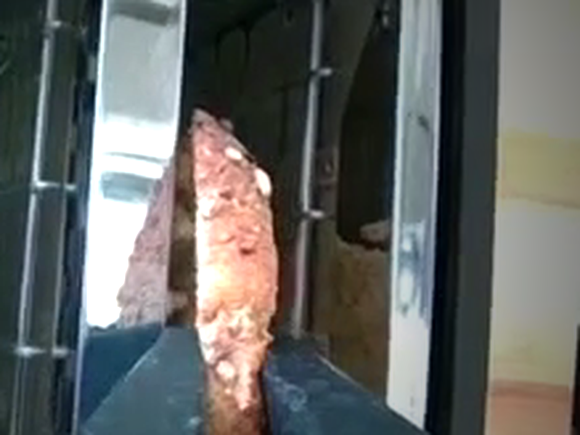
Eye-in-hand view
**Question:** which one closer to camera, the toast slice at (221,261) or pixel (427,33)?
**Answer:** toast slice at (221,261)

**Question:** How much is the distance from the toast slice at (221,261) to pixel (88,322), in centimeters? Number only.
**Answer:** 1.8

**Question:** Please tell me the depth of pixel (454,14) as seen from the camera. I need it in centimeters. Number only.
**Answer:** 14.4

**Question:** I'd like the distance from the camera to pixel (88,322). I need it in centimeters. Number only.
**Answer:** 10.7

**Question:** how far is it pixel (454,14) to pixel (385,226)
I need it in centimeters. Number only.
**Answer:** 3.8

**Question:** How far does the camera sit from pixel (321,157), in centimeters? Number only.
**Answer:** 14.7

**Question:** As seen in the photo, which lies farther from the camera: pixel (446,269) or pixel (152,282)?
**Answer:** pixel (446,269)

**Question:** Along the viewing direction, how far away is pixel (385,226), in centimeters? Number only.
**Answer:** 13.2

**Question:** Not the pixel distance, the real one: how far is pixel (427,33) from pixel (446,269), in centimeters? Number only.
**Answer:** 3.6

